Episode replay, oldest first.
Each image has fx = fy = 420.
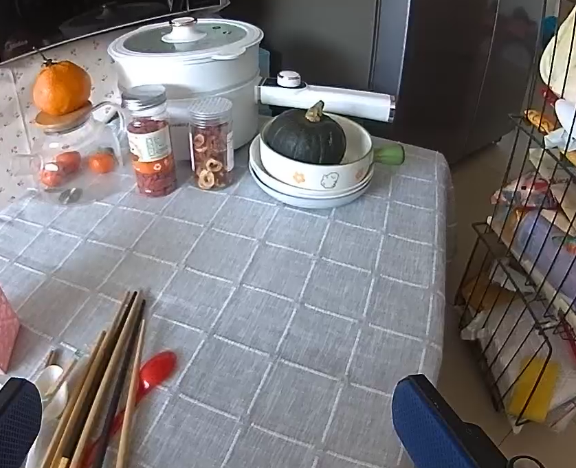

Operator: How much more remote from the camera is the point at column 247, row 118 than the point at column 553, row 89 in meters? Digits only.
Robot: 0.20
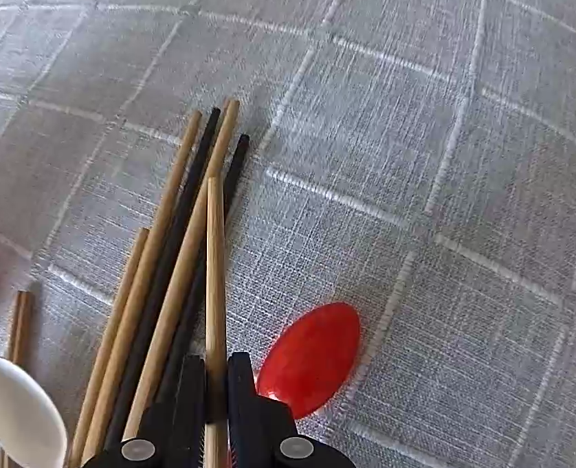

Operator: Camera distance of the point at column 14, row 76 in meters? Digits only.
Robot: 0.20
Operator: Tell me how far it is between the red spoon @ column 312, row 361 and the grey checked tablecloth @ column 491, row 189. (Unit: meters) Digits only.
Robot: 0.10
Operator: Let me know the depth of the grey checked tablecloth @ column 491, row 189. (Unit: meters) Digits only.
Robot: 0.15
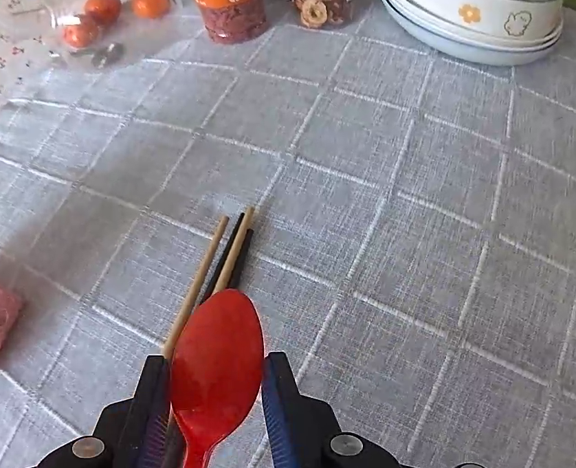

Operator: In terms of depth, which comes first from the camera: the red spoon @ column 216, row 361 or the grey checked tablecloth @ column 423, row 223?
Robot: red spoon
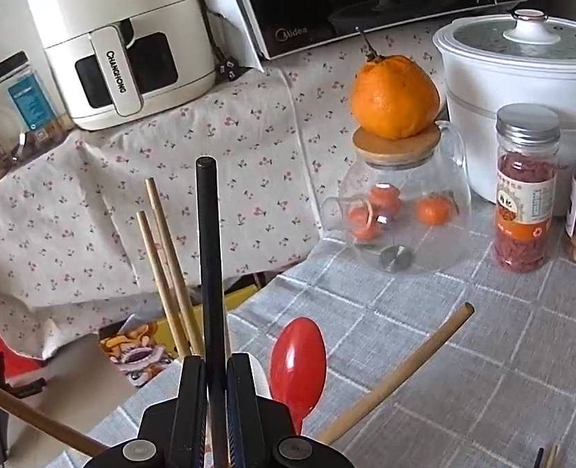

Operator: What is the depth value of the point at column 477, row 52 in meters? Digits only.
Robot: 0.36
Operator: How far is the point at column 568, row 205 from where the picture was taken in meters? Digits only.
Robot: 0.35
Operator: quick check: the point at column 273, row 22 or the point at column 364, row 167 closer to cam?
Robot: point at column 364, row 167
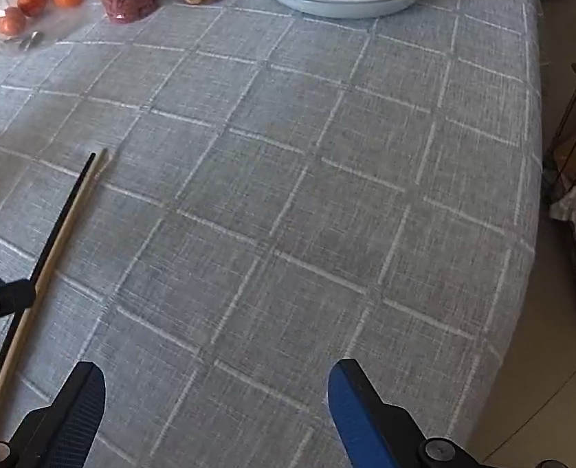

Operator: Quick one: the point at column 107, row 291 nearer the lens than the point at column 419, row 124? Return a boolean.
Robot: true
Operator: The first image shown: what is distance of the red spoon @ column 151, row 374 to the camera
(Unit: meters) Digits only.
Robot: 0.36
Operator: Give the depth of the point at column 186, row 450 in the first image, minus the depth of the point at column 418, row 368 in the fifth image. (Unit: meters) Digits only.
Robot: 0.10
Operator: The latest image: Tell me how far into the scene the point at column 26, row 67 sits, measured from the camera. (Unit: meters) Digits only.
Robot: 0.37
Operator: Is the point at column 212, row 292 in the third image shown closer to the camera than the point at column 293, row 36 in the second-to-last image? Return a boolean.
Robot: true
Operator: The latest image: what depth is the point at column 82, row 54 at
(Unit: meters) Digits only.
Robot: 0.36
